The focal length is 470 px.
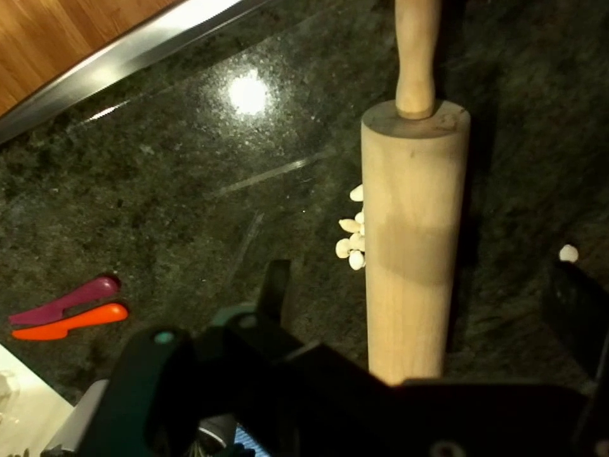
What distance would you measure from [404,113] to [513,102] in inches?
2.84

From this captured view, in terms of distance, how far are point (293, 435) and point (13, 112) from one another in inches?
16.60

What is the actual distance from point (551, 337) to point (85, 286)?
1.439 feet

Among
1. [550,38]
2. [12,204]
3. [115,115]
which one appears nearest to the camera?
[550,38]

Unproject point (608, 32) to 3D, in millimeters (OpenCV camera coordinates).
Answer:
(169, -109, 252)

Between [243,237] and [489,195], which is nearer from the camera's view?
[489,195]

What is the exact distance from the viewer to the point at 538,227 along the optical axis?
1.091ft

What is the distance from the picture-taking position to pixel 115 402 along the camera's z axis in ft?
0.295

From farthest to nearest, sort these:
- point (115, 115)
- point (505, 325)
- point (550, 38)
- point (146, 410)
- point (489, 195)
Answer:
point (505, 325), point (115, 115), point (489, 195), point (550, 38), point (146, 410)

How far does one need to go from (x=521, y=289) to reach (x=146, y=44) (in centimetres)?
34.2

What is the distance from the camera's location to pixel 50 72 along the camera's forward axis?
1429 millimetres

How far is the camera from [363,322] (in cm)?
43.2

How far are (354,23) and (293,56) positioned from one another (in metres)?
0.044

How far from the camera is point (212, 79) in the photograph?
1.051 feet

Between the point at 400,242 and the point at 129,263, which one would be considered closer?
the point at 400,242

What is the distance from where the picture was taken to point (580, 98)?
0.275 metres

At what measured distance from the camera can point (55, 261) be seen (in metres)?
0.467

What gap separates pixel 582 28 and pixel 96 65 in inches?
13.23

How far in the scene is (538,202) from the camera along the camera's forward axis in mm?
320

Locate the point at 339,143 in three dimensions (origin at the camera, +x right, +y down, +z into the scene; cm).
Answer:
(2.5, -6.0, 32.8)

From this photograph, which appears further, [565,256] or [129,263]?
[129,263]

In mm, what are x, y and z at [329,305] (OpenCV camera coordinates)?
(23, 71, 426)

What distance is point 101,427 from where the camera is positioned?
0.084m
